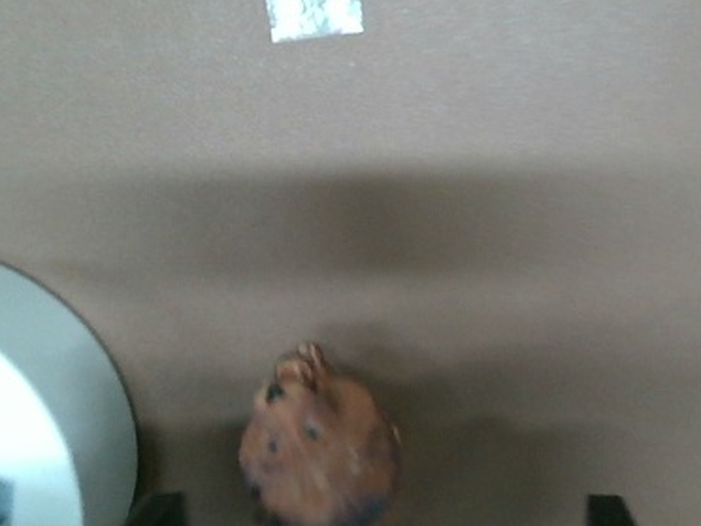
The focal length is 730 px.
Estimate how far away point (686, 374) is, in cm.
21.2
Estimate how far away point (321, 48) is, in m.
0.191
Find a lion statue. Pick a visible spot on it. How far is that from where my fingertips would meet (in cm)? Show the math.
Where the fingertips would meet: pixel (387, 516), depth ≈ 16.4 cm
Lion statue: pixel (317, 468), depth ≈ 13.5 cm
Forward = object depth - fingertip depth = 13.5 - 16.4 = -2.9 cm
Right of the fingertips ≈ -1.1 cm
Down from the fingertips ≈ -2.0 cm
Straight-line distance = sqrt(forward^2 + right^2 + down^2) = sqrt((-2.9)^2 + (-1.1)^2 + (-2.0)^2) = 3.7 cm
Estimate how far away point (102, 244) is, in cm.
19.7
